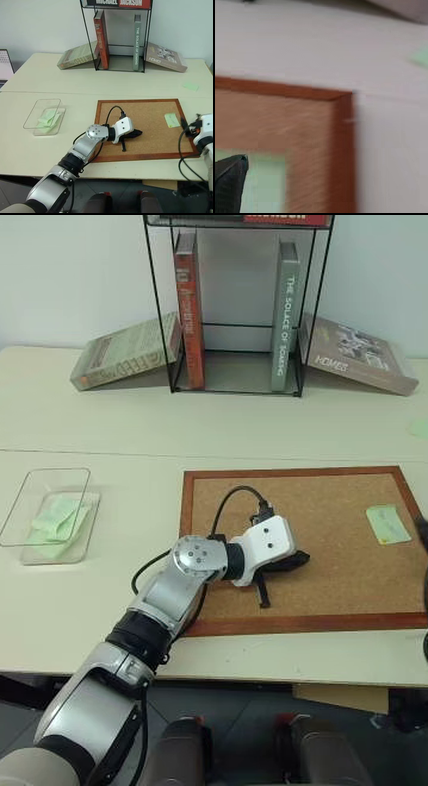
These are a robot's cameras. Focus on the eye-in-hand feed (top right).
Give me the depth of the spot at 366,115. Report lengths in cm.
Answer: It's 27.4 centimeters away.
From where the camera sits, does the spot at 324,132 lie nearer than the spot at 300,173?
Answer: No.
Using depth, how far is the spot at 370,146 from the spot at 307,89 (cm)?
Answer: Best guess: 7.1 centimeters.
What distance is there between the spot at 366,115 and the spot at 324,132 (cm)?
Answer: The distance is about 5.8 centimeters.
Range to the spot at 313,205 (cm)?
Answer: 17.3 centimeters or so.
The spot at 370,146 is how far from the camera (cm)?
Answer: I'd estimate 24.1 centimeters.
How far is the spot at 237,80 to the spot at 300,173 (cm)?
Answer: It comes to 11.4 centimeters.
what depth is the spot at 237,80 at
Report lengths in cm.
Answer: Around 27.1 centimeters.
